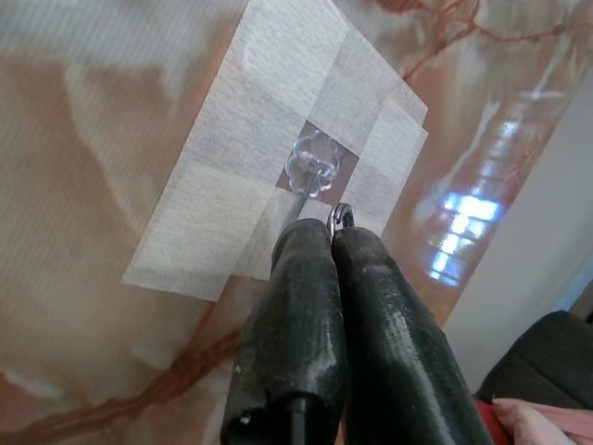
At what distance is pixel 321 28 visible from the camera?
116 millimetres

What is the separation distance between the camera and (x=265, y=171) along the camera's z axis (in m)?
0.122

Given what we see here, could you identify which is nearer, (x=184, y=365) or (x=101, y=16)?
(x=101, y=16)

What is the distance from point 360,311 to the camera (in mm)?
62

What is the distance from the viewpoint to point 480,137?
0.198 meters

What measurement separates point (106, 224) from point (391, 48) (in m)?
0.114

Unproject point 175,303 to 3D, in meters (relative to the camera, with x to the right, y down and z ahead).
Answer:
(-0.039, 0.029, 0.120)

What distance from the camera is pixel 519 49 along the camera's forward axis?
189mm

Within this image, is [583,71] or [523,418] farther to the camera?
[523,418]

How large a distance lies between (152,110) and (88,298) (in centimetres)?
5.5

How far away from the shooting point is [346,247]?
0.265 feet

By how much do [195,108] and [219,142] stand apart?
0.038 feet

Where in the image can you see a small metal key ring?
[342,216]

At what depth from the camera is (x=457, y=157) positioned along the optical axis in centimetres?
19.2

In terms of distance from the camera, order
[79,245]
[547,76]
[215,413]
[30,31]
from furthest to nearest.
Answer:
[547,76] → [215,413] → [79,245] → [30,31]

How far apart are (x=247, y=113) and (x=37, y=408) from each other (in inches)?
4.11

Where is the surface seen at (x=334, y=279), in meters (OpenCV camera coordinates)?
(0.007, 0.012, 0.068)

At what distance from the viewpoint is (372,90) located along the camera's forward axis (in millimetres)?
139
